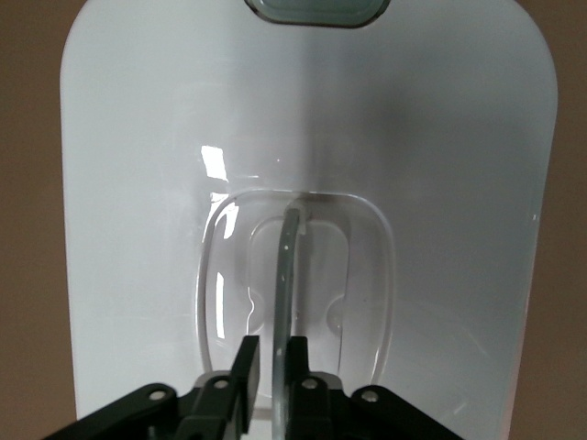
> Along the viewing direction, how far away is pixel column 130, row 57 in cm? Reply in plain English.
The camera sees pixel column 130, row 57 at a depth of 18.6 cm.
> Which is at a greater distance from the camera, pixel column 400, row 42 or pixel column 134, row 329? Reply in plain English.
Checking pixel column 400, row 42 against pixel column 134, row 329, the farther from the camera turns out to be pixel column 134, row 329.
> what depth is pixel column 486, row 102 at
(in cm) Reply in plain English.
Pixel column 486, row 102 lies at roughly 18.6 cm from the camera.
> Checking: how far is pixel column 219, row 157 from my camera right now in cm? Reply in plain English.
The estimated depth of pixel column 219, row 157 from the camera is 19.8 cm.
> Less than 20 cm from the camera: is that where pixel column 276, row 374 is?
Yes
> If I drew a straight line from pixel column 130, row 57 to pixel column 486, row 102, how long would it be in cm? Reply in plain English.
The estimated distance from pixel column 486, row 102 to pixel column 130, row 57 is 18.9 cm.
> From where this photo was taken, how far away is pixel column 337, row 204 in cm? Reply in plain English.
The estimated depth of pixel column 337, row 204 from the camera is 20.2 cm.
